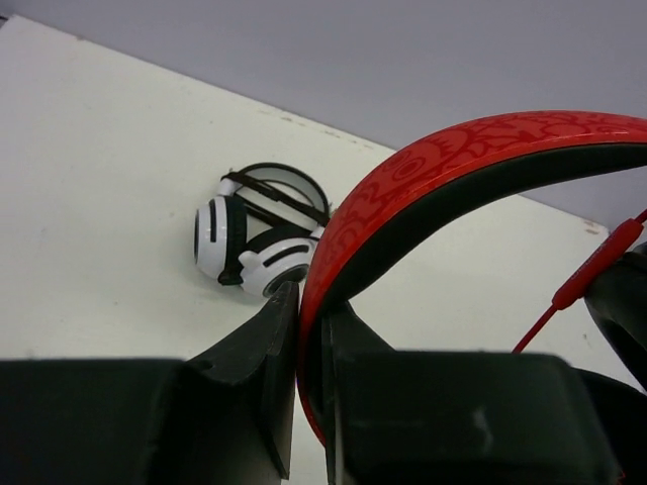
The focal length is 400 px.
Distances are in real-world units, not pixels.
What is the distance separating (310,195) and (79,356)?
0.341 metres

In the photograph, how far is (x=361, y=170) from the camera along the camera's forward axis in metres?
0.651

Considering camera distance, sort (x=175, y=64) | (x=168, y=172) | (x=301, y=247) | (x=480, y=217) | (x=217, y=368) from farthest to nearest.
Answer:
1. (x=480, y=217)
2. (x=175, y=64)
3. (x=168, y=172)
4. (x=301, y=247)
5. (x=217, y=368)

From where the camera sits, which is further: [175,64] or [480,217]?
[480,217]

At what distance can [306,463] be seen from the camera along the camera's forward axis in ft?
1.465

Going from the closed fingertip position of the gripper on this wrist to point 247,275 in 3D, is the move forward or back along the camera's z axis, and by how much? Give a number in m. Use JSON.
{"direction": "forward", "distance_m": 0.295}

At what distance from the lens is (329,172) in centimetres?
62.8

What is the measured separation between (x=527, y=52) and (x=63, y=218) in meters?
0.616

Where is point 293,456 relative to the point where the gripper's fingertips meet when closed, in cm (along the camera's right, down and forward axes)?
(-3.1, 22.1, 29.6)

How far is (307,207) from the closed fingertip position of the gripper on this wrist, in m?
0.375

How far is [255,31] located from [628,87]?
20.05 inches

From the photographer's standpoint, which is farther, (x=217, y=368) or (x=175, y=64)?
(x=175, y=64)

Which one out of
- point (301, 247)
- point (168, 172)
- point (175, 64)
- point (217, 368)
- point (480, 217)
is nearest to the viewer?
point (217, 368)

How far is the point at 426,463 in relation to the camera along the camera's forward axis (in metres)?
0.029

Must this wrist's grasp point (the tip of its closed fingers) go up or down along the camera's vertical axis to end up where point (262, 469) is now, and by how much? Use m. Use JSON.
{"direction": "down", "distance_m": 0.027}

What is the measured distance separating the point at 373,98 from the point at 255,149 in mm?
197

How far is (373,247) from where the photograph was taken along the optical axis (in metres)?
0.099

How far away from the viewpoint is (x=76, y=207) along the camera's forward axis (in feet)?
1.580

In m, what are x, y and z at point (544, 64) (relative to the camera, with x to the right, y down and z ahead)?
(0.287, -0.241, 0.513)

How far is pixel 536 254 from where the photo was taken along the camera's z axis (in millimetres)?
701

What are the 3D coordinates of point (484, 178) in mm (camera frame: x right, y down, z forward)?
(37, -16, 91)

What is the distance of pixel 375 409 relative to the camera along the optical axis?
3.2 cm

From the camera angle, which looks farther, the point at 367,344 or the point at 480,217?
the point at 480,217

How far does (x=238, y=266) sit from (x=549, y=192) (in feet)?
1.989

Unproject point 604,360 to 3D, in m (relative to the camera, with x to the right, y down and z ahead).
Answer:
(0.461, 0.187, 0.648)

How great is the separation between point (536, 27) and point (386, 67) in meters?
0.188

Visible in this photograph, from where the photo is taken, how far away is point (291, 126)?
64.2 cm
